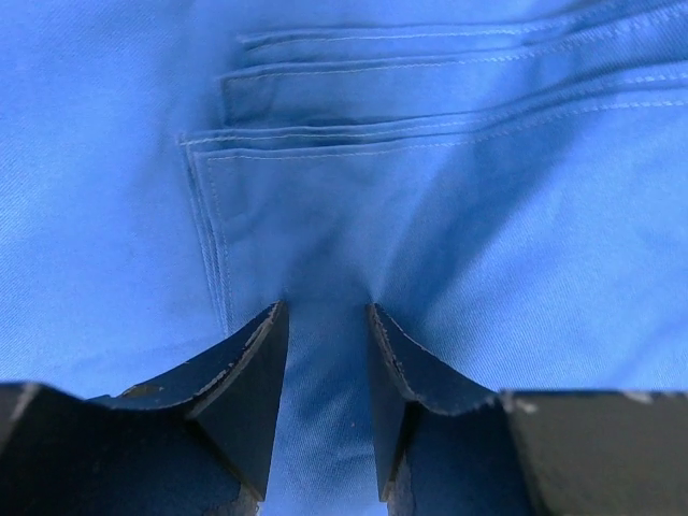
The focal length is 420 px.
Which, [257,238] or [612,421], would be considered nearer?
[612,421]

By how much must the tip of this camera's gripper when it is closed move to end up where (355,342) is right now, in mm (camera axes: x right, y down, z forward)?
(10, 12, 6)

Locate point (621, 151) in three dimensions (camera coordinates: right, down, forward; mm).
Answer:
(93, -37, 139)

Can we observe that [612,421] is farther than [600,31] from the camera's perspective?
No

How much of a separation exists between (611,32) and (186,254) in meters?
0.16

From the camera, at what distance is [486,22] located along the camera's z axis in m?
0.13

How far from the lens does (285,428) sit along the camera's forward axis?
6.18 inches

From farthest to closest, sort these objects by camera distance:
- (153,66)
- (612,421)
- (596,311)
(596,311), (153,66), (612,421)

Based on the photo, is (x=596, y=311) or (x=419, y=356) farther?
(x=596, y=311)

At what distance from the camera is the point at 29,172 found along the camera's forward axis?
13.2 cm

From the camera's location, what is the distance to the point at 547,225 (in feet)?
0.47

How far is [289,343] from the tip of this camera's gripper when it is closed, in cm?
2.1

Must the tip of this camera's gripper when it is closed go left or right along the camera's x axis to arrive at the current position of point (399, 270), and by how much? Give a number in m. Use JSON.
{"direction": "right", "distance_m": 0.025}

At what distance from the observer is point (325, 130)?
13.7cm

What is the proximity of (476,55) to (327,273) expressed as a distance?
87 mm

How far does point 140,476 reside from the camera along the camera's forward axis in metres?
0.05

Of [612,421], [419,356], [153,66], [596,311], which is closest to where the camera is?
[612,421]

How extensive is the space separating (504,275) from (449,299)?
0.02 m

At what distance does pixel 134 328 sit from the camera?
0.15 metres

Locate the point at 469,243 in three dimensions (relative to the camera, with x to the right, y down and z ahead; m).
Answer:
(0.044, -0.007, 0.145)

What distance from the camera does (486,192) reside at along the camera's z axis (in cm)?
14.3

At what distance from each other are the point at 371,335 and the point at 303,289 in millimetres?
38

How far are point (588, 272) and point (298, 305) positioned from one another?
10.3 centimetres

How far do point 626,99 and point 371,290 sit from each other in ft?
0.35

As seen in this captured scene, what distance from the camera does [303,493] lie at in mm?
161

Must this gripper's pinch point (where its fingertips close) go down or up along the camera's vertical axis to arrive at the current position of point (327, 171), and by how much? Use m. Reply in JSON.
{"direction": "up", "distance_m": 0.047}

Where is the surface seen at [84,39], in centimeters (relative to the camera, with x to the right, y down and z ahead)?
(-7.5, -6.5, 12.2)
